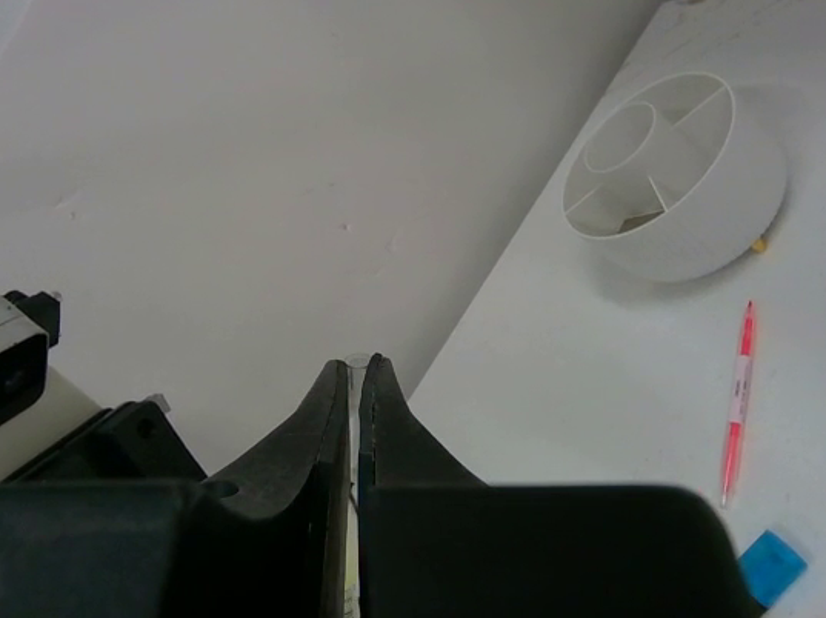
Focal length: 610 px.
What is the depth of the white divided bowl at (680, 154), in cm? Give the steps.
Actual size: about 14.1 cm
Edge pixels: (610, 115), (745, 250)
Size in the image = sqrt((745 - 610)^2 + (250 - 115)^2) = 191 px
Distance = focal length * actual size / size in the image = 610 * 14.1 / 191 = 45.0 cm
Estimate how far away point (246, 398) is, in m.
0.721
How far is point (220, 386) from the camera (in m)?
0.708
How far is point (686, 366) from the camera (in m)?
0.447
